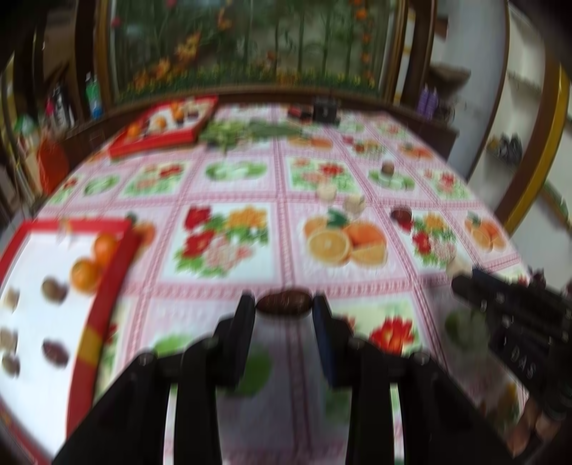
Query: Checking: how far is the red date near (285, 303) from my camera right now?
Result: Roughly 4.3 in.
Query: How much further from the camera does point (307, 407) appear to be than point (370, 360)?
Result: 1.6 in more distance.
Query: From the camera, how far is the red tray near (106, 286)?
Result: I'd say 4.9 in.
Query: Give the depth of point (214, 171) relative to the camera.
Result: I'd estimate 10.4 in.
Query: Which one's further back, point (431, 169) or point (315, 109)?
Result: Point (315, 109) is further away.
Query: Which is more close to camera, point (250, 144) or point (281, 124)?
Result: Going with point (250, 144).
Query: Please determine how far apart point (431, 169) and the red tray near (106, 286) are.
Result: Estimated: 18.8 in.
